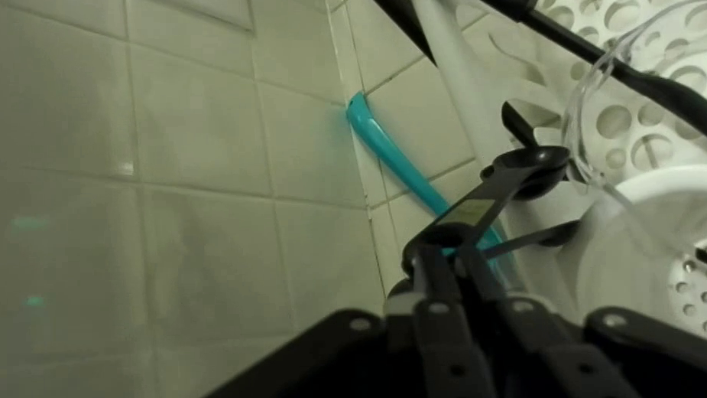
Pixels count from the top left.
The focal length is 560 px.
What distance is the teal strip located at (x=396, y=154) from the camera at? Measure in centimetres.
49.8 cm.

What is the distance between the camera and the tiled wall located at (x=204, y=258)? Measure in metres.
0.394 m.

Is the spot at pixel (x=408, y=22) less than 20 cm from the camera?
No.

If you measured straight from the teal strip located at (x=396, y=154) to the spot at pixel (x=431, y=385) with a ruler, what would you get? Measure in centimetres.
41.2 cm.

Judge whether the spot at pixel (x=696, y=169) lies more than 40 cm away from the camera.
No.

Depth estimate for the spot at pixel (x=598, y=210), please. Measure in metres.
0.277 m.

